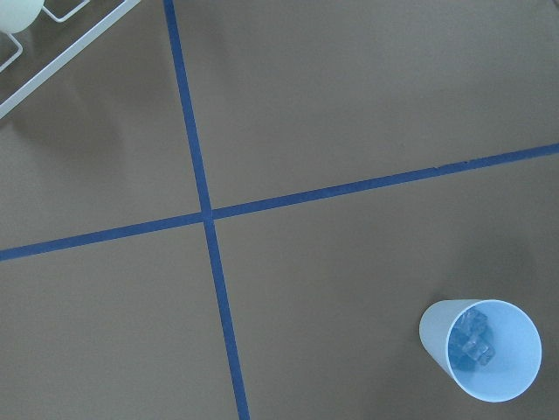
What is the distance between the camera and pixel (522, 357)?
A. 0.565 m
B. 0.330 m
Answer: B.
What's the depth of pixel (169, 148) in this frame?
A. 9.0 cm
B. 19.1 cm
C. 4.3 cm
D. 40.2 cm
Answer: D.
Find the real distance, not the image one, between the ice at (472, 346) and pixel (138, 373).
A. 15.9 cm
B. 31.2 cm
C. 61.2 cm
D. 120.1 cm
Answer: B.
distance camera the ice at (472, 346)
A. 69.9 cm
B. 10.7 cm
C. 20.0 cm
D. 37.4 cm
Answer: D.
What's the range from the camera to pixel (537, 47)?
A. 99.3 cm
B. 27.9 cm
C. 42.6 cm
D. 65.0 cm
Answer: C.
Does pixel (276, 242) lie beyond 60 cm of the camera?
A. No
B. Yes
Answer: A.
